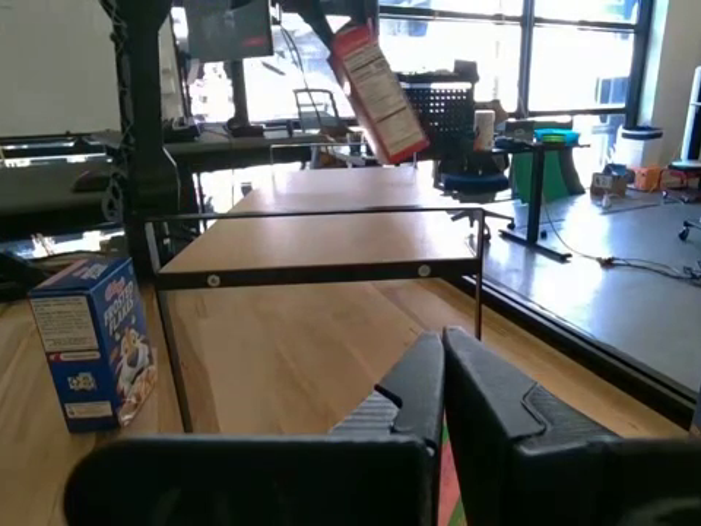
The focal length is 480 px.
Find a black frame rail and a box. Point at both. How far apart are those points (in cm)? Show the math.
Black frame rail: at (418, 269), depth ≈ 29.2 cm
Box: at (88, 307), depth ≈ 33.3 cm
Difference in the image plane ≈ 23.3 cm
Depth difference = 33.3 − 29.2 = 4.1 cm
Total distance = √(difference in the image plane² + depth difference²) = √(23.3² + 4.1²) = 23.7 cm
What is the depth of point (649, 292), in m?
2.66
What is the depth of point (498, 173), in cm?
270.7
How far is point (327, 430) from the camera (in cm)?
36.7
